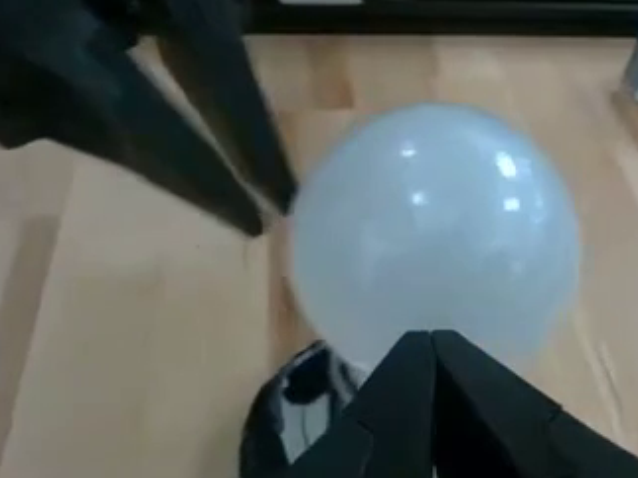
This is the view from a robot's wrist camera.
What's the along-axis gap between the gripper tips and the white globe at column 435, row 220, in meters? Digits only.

0.012

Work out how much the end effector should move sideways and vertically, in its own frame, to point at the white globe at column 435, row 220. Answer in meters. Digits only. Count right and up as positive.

(-0.002, 0.021)

